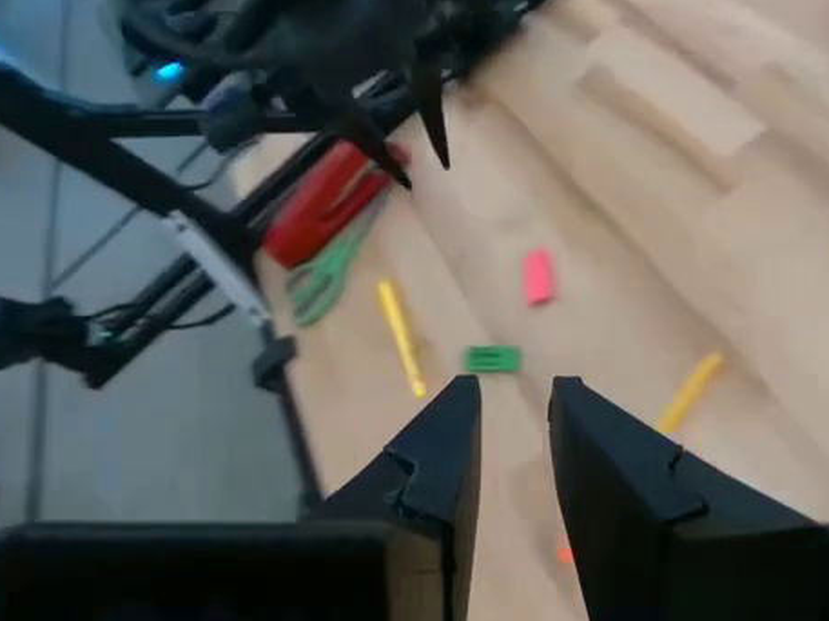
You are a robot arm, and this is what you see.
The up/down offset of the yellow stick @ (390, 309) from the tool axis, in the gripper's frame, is 14.6 centimeters down.
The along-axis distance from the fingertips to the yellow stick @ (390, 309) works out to 41.4 centimeters.
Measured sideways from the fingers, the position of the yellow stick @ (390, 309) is 7.9 centimeters to the left.
